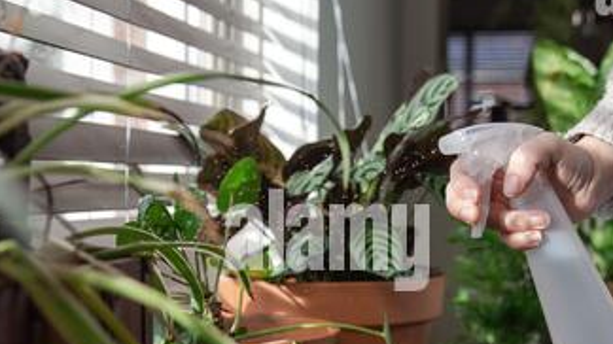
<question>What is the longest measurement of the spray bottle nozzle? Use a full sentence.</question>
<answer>The longest measurement of the spray bottle nozzle is around 0.093 metres.</answer>
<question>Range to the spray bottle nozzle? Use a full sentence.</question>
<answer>The photo places the spray bottle nozzle at a depth of 1.179 metres.</answer>
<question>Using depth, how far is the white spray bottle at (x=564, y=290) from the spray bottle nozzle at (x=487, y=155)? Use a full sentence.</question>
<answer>The estimated distance from the spray bottle nozzle at (x=487, y=155) to the white spray bottle at (x=564, y=290) is 0.134 metres.</answer>
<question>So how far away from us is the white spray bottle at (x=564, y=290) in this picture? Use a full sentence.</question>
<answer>Looking through the camera, the white spray bottle at (x=564, y=290) is about 1.116 metres away.</answer>
